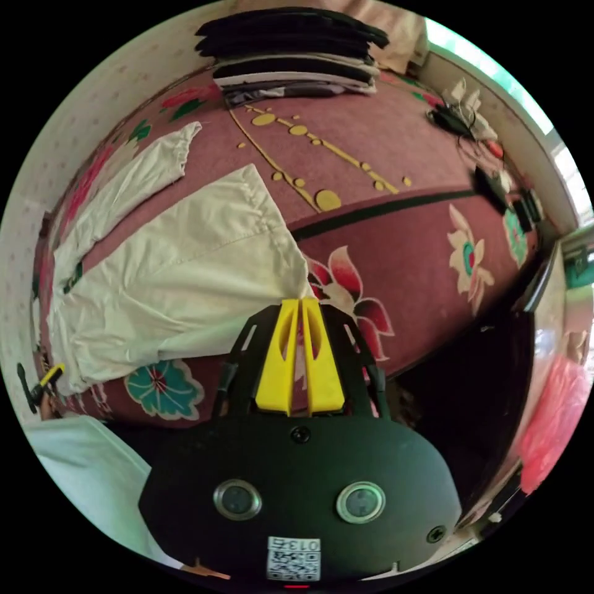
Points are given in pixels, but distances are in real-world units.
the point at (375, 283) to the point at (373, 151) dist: 28.4 cm
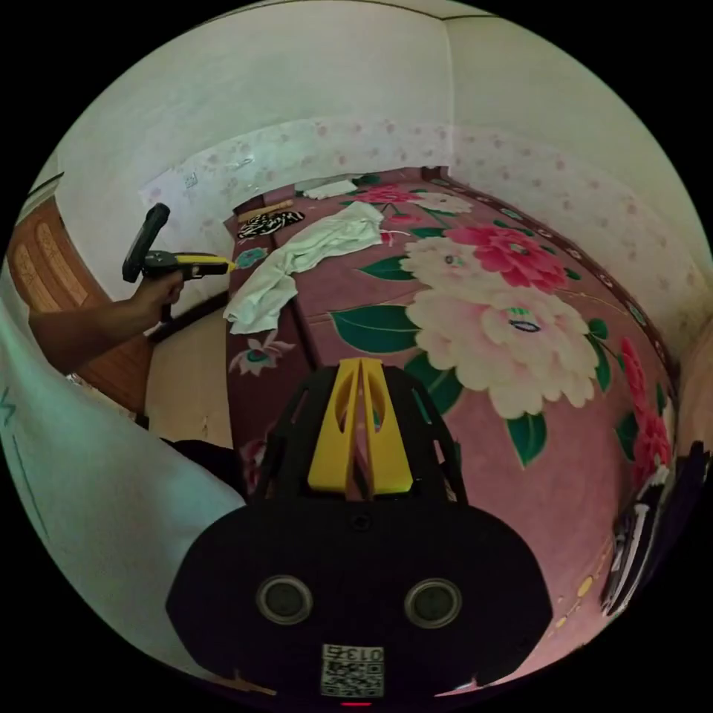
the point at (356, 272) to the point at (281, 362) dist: 43.4 cm
